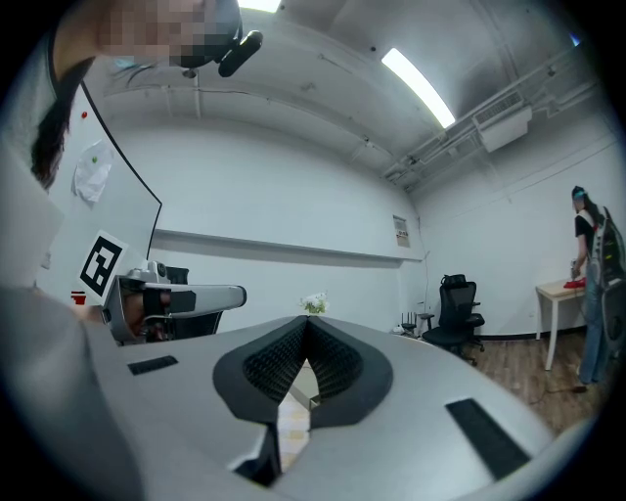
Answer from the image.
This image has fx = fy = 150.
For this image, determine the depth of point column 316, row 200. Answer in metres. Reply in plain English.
Point column 316, row 200 lies at roughly 1.668 m from the camera.
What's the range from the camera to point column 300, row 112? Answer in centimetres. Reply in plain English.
Measured from the camera, point column 300, row 112 is 138.9 cm away.
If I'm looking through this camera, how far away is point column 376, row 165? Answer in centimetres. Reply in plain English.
The camera is separated from point column 376, row 165 by 236.5 cm.
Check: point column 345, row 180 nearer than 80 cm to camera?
no
